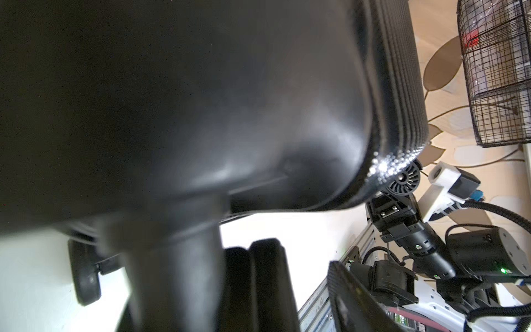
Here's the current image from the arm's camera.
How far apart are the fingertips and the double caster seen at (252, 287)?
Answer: 37 millimeters
